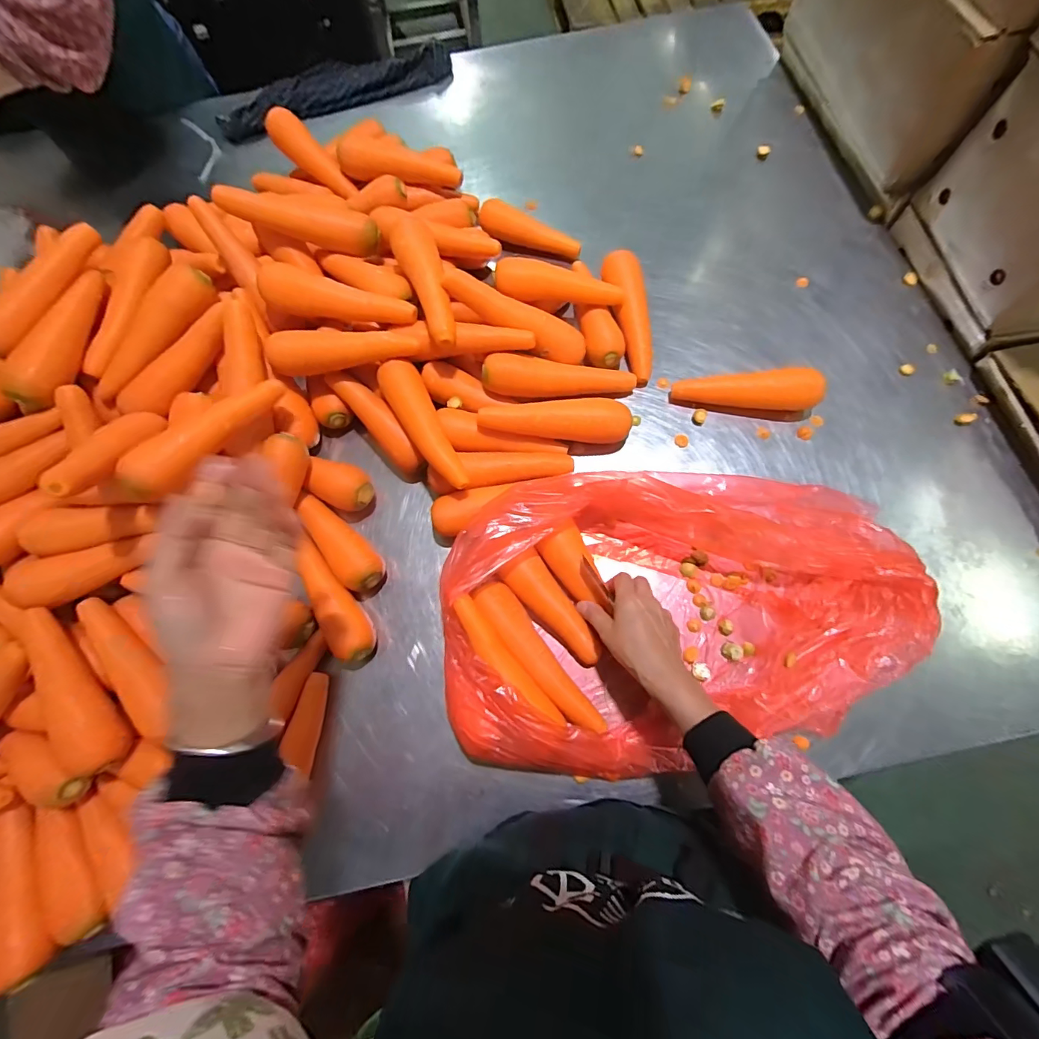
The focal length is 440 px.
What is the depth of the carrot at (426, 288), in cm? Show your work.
Edge pixels: (399, 217), (455, 342)
Real span ≈ 17.4 cm
Apparent span = √((455 − 399)² + (342 − 217)²) = 137 px
Distance from the camera = focal length × real span / apparent span = 440 × 17.4 / 137 = 55.9 cm
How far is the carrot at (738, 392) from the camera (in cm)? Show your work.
Edge pixels: (669, 390), (826, 390)
Real span ≈ 20.7 cm
Apparent span = 826 − 669 = 157 px
Distance from the camera = focal length × real span / apparent span = 440 × 20.7 / 157 = 58.0 cm
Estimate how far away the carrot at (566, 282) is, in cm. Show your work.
Edge pixels: (494, 273), (623, 299)
Real span ≈ 18.0 cm
Apparent span = √((623 − 494)² + (299 − 273)²) = 132 px
Distance from the camera = focal length × real span / apparent span = 440 × 18.0 / 132 = 60.0 cm
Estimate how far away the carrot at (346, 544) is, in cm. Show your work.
Edge pixels: (300, 499), (376, 590)
Real span ≈ 14.7 cm
Apparent span = √((376 − 300)² + (590 − 499)²) = 119 px
Distance from the camera = focal length × real span / apparent span = 440 × 14.7 / 119 = 54.4 cm
